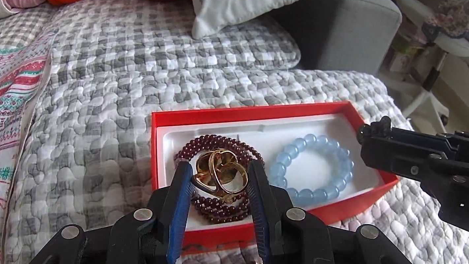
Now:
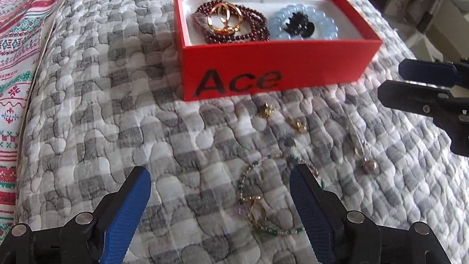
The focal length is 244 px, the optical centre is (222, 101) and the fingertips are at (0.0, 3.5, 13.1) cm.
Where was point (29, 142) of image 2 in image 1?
[8, 261]
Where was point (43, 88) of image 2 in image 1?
[19, 205]
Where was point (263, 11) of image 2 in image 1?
[262, 144]
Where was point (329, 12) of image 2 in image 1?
[341, 133]
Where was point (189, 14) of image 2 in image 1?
[171, 154]
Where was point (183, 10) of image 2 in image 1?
[163, 149]
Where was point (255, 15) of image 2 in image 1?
[251, 155]
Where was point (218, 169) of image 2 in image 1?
out of view
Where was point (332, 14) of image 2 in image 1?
[345, 136]
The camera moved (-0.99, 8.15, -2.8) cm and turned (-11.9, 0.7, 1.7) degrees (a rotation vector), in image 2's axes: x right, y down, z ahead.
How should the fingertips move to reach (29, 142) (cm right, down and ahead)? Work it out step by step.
In image 1: (8, 261)
Lens distortion: too large to triangulate
Depth by eye: about 16.2 cm
Right of the camera: about -17.0 cm
Down from the camera: about 3.6 cm
Offset = (right, down, depth) - fingertips = (-17.0, 3.6, 16.2) - (0.0, 3.5, 13.1) = (-17.0, 0.1, 3.1) cm
Between the fingers? no
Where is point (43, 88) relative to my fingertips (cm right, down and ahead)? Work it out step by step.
In image 1: (19, 205)
Lens distortion: too large to triangulate
Depth by eye: about 19.3 cm
Right of the camera: about -17.7 cm
Down from the camera: about -1.3 cm
Offset = (right, down, depth) - fingertips = (-17.7, -1.3, 19.3) - (0.0, 3.5, 13.1) = (-17.7, -4.8, 6.2) cm
Between the fingers? no
